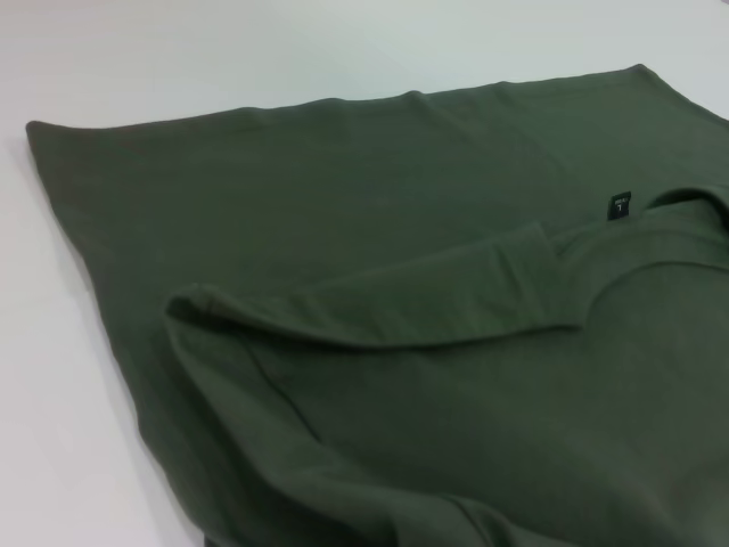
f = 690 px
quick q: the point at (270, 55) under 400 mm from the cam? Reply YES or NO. NO
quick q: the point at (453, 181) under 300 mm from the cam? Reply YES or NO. NO
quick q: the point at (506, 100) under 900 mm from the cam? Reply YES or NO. YES
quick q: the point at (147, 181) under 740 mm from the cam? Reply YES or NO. YES
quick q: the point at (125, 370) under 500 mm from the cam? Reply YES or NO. YES
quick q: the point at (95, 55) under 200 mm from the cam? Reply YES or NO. NO
